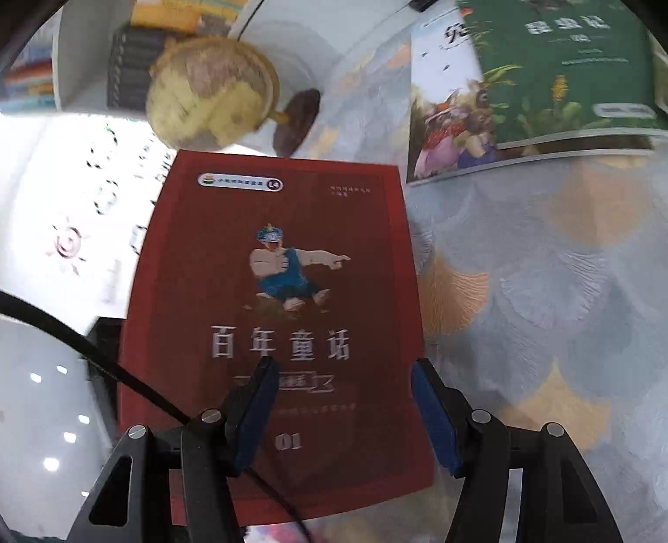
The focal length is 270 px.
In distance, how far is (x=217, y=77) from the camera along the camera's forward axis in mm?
250

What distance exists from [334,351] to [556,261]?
11.1 cm

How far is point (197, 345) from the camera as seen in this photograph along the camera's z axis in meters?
0.110

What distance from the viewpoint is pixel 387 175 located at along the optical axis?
0.170 metres

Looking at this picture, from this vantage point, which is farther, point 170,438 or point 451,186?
point 451,186

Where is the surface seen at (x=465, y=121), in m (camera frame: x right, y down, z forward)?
(0.076, -0.090, 0.127)

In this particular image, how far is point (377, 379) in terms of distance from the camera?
0.124 meters

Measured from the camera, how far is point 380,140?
192 millimetres

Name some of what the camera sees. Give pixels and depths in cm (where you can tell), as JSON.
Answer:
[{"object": "red book", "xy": [278, 317], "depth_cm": 12.6}, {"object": "green book", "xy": [566, 59]}]

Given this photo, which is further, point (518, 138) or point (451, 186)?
point (451, 186)

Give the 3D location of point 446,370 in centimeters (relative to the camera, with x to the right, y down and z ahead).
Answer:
(5.6, 4.9, 11.9)

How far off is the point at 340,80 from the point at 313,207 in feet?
0.844

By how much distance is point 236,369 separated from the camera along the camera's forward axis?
111mm

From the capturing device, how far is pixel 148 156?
1369mm

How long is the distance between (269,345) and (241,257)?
0.047 metres

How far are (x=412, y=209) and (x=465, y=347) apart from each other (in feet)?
0.284

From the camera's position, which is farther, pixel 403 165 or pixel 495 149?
pixel 403 165

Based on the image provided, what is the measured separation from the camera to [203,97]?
25.7 cm
